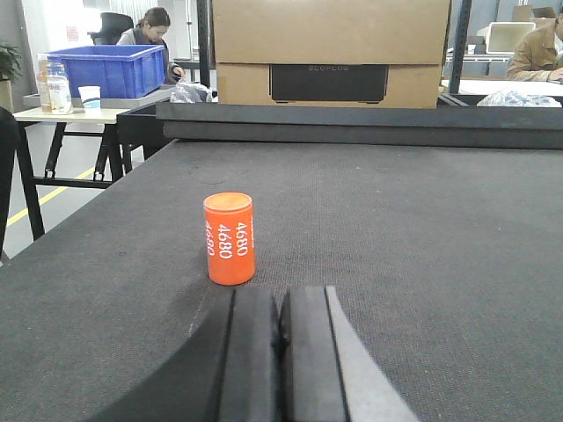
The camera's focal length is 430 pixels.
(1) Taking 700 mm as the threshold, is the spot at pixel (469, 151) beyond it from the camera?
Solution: yes
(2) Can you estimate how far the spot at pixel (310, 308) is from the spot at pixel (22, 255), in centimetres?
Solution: Around 49.2 cm, point to point.
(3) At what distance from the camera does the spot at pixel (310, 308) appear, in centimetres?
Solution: Approximately 9.9 cm.
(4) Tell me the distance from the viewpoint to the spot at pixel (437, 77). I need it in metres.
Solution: 0.944 m, roughly.
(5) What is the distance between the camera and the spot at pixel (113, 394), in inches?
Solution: 11.8 in.
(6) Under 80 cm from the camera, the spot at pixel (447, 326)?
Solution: yes
